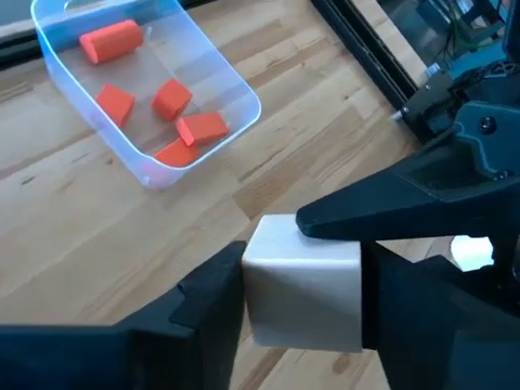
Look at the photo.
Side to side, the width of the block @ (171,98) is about 4 centimeters.
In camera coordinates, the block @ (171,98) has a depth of 38 centimeters.
